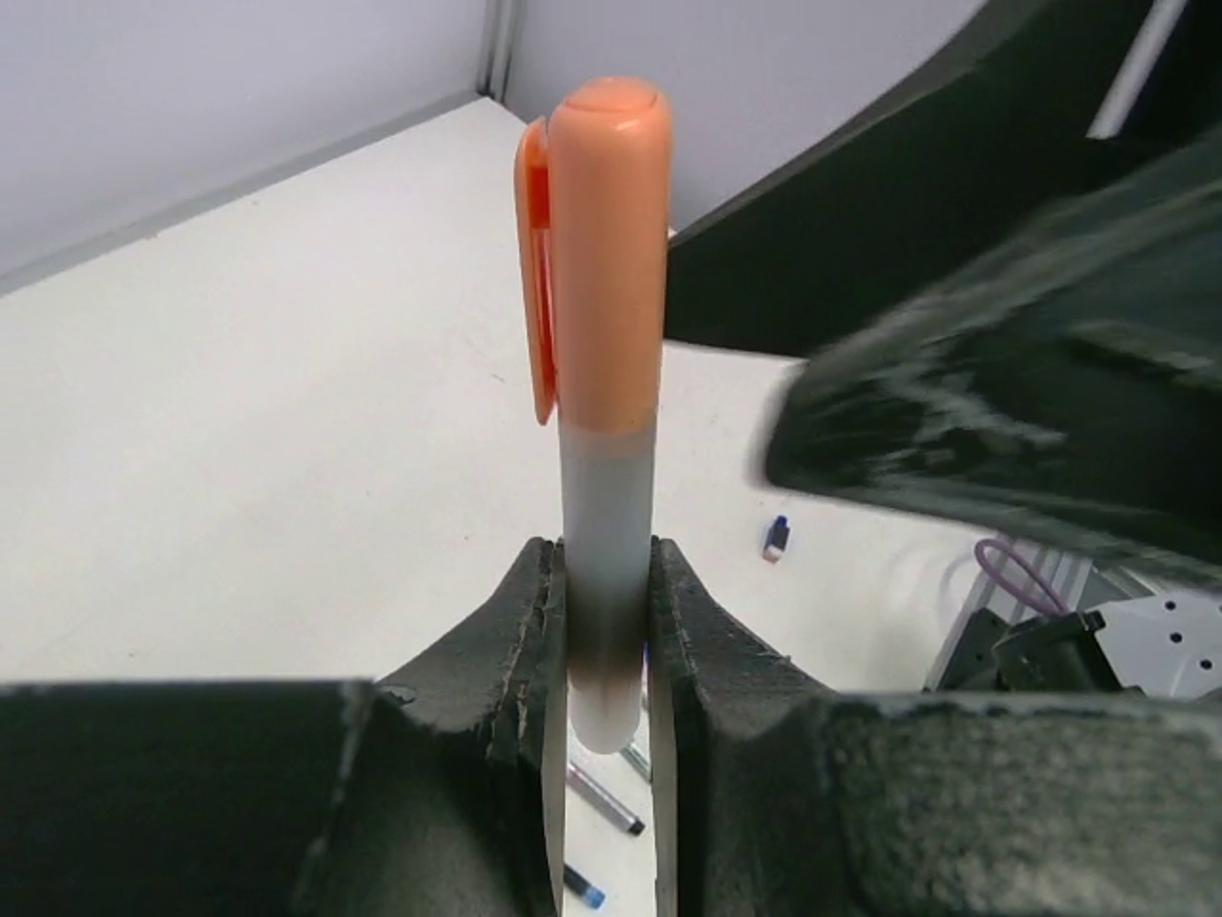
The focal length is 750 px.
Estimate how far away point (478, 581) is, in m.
0.518
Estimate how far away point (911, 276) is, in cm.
13.4
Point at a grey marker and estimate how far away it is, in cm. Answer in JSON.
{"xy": [587, 788], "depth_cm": 45.6}
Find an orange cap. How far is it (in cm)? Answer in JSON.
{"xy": [592, 176], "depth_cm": 8.3}
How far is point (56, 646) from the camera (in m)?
0.428
